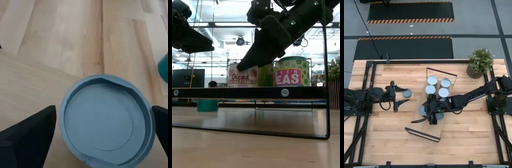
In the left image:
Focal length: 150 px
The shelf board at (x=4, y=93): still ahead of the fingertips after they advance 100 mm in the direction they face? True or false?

false

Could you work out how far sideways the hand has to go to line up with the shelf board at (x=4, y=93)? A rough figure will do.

102 mm to the left

